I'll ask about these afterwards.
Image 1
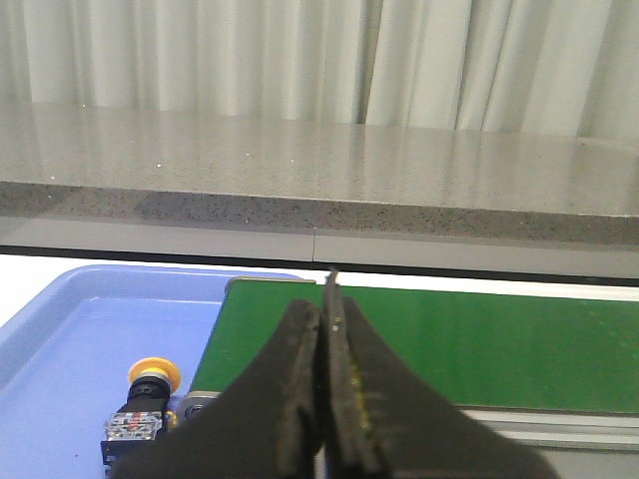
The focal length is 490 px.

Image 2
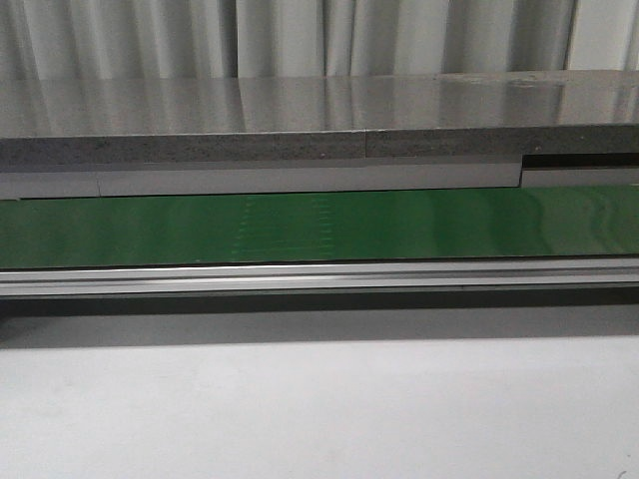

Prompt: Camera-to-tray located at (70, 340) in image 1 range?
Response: 449 mm.

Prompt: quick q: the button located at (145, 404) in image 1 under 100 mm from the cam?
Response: Nope.

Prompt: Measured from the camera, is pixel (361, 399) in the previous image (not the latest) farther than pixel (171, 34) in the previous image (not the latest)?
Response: Nope.

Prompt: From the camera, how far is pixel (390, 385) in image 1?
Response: Its depth is about 73 mm.

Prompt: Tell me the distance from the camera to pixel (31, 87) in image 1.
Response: Estimated at 1085 mm.

